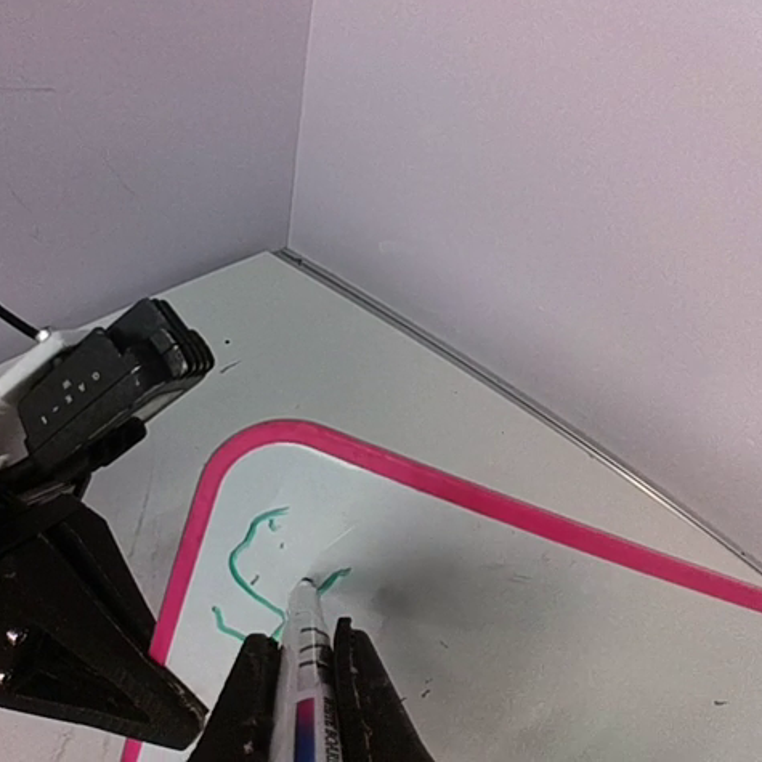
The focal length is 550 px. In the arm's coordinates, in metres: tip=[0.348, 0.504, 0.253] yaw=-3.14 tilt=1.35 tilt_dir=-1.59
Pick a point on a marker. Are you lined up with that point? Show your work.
Marker: pixel (305, 733)
Going straight down, the gripper lands at: (315, 654)
Gap right in the image: about -0.004 m
Gap up in the image: about -0.022 m
Image right, in the arm's axes = (cos(yaw), sin(yaw)) = (cos(-3.14), sin(-3.14)) = (-1.000, -0.002)
Image up, in the arm's axes = (-sin(yaw), cos(yaw)) = (0.002, -1.000)
Move = gap right * image right + gap up * image up = -0.004 * (-1.000, -0.002) + (-0.022) * (0.002, -1.000) = (0.004, 0.022) m
New position = tip + move = (0.348, 0.504) + (0.004, 0.022) = (0.352, 0.526) m
Distance to move = sqrt(0.004^2 + 0.022^2) = 0.022 m
Lined up (within 0.02 m)? 0.022 >= 0.02, so no
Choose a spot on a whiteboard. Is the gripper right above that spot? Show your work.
Whiteboard: pixel (523, 650)
Going straight down, the gripper lands at: (315, 654)
Gap right in the image: about 0.059 m
Gap up in the image: about 0.013 m
Image right, in the arm's axes = (cos(yaw), sin(yaw)) = (cos(-3.14), sin(-3.14)) = (-1.000, -0.002)
Image up, in the arm's axes = (-sin(yaw), cos(yaw)) = (0.002, -1.000)
Move = gap right * image right + gap up * image up = 0.059 * (-1.000, -0.002) + 0.013 * (0.002, -1.000) = (-0.059, -0.013) m
New position = tip + move = (0.348, 0.504) + (-0.059, -0.013) = (0.289, 0.491) m
Distance to move = sqrt((-0.059)^2 + (-0.013)^2) = 0.060 m
Lined up (within 0.02 m)? 0.060 >= 0.02, so no
